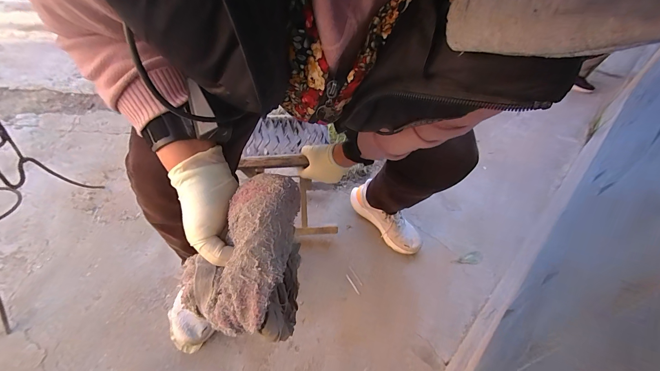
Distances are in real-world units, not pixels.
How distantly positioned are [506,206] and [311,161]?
810 millimetres

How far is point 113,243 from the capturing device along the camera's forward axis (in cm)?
77.9

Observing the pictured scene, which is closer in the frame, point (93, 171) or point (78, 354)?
point (78, 354)

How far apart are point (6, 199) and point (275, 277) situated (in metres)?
1.054

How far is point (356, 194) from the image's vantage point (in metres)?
0.946

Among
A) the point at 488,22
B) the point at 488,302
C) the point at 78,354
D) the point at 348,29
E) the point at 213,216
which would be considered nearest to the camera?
the point at 488,22

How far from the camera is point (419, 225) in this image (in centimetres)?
97.0

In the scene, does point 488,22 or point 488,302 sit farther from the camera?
point 488,302

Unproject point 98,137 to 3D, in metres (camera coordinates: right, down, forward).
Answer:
(-0.861, -0.180, 1.094)

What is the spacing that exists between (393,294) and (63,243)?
874 millimetres

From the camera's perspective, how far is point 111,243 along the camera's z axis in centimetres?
78.0

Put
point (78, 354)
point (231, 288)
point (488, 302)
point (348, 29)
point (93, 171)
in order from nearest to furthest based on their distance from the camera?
point (348, 29), point (231, 288), point (78, 354), point (488, 302), point (93, 171)

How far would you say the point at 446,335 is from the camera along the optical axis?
695mm

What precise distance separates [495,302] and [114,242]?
3.240 feet

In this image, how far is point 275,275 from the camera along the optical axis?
0.862ft

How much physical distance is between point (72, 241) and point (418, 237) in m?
0.946

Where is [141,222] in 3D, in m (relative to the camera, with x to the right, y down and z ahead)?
(-0.534, 0.106, 0.835)

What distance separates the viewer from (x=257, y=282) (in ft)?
0.839

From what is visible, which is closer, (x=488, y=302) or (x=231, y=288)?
(x=231, y=288)

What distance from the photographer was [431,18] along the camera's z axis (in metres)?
0.160

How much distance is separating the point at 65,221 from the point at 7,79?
3.380 feet

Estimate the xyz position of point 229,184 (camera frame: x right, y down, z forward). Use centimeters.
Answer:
(-11.0, -0.1, 32.3)

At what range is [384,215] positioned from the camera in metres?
0.859
